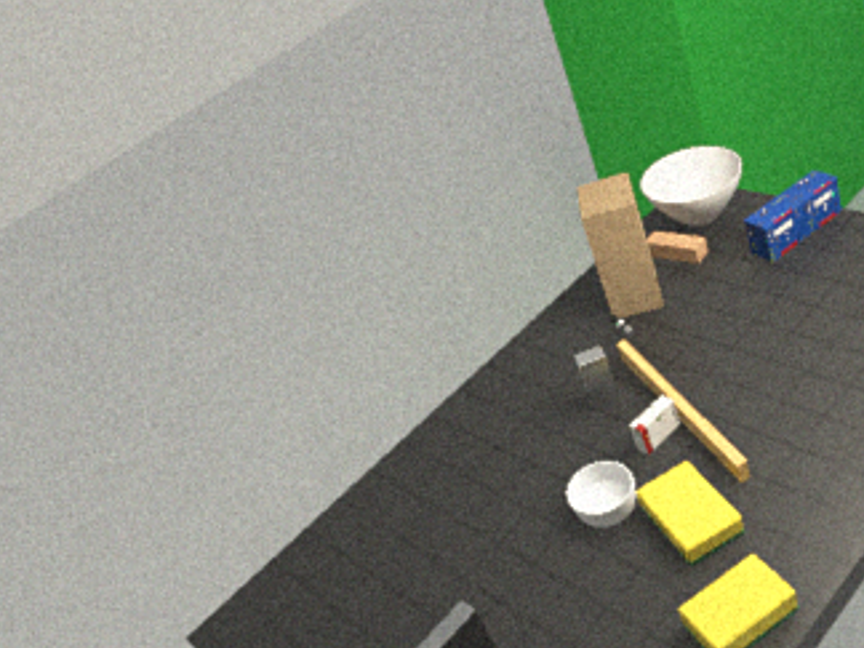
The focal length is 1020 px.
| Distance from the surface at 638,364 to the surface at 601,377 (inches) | 2 in |
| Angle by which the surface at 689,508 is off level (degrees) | 0 deg |
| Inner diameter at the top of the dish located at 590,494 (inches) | 3 in |
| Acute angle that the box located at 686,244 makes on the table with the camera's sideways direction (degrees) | 40 deg |
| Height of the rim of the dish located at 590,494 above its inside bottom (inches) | 1 in |
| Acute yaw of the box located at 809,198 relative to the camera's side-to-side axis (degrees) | 31 deg |
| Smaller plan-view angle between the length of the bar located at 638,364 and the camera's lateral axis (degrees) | 70 deg |
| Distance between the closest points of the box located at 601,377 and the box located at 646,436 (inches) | 3 in |
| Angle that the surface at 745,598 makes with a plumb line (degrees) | 90 deg |
